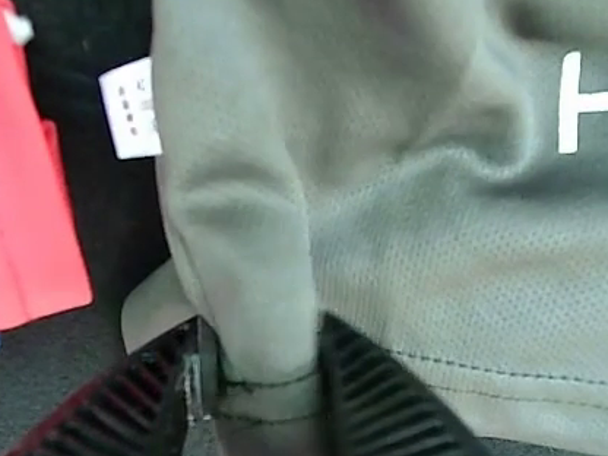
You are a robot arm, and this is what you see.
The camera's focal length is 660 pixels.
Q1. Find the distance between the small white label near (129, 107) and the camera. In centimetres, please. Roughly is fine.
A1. 13 cm.

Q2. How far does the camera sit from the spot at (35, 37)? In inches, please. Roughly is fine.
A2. 5 in.

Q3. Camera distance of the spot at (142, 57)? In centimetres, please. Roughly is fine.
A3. 13 cm.

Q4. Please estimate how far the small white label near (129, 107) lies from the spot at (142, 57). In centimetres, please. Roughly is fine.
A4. 1 cm.

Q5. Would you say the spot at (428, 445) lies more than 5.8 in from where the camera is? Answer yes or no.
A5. No.

